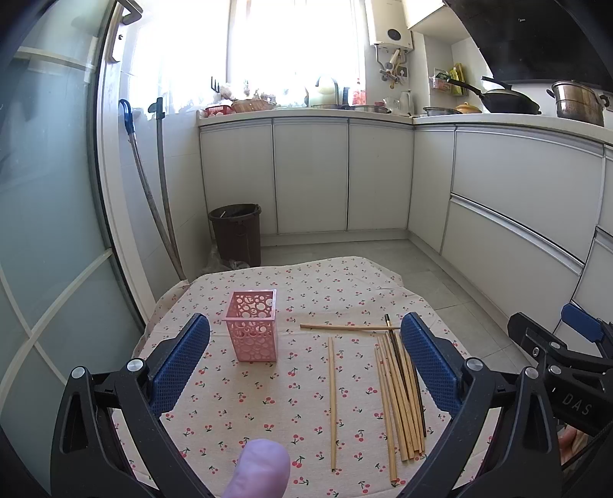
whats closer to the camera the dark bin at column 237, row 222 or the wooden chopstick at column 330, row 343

wooden chopstick

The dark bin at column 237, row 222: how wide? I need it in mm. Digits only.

217

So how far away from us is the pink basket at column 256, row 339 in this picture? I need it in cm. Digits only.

33.5

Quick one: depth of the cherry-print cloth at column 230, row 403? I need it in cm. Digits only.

28.0

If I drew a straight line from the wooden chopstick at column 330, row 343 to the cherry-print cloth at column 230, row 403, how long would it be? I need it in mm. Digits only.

199

